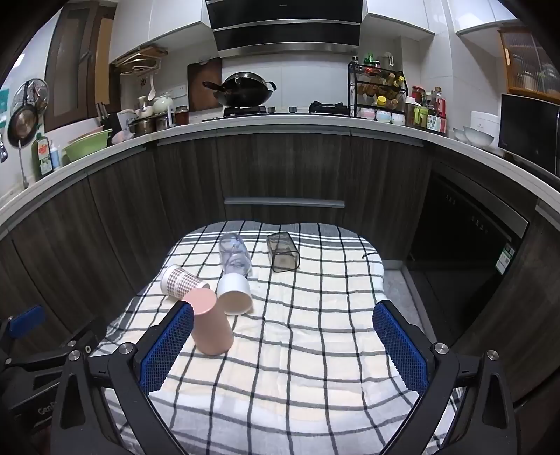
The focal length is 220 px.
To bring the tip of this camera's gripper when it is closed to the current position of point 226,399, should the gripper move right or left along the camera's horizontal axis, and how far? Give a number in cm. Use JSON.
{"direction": "left", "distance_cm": 8.7}

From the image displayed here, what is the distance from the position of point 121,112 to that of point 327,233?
153.8 centimetres

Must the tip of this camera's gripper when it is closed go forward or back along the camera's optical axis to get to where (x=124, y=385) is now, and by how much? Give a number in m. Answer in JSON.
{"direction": "back", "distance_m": 0.085}

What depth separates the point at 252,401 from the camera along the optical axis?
0.25 meters

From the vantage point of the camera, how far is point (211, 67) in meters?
1.07

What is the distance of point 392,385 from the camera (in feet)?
0.83

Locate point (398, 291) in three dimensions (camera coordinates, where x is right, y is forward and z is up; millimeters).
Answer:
(639, 1057, -278)

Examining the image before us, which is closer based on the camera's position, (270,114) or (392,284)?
(270,114)

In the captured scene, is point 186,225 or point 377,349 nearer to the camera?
point 377,349

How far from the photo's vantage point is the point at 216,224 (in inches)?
27.91

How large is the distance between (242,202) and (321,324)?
786 millimetres

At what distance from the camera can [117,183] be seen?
70.2 cm

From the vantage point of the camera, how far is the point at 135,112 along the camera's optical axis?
3.533 ft

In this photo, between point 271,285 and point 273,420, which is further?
point 271,285

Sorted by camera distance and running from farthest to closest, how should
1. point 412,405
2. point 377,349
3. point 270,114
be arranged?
point 270,114
point 377,349
point 412,405

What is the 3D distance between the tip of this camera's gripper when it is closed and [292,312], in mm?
298

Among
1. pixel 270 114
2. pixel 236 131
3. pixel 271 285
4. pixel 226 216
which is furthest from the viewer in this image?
pixel 226 216

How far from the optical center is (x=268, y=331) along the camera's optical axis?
36.7 centimetres

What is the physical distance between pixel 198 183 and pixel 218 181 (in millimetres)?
113

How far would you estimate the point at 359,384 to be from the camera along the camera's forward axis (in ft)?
0.88

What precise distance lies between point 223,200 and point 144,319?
0.77 meters

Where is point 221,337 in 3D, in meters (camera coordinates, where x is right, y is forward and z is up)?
(-0.099, 0.310, -0.155)

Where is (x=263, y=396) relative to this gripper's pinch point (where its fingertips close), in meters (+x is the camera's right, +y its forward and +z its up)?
(-0.032, 0.132, -0.197)

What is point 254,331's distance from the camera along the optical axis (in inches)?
14.41

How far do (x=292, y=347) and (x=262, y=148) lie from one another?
31.57 inches

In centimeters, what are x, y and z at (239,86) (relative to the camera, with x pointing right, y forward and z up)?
(-21.0, 83.7, 74.7)

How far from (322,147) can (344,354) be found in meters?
0.79
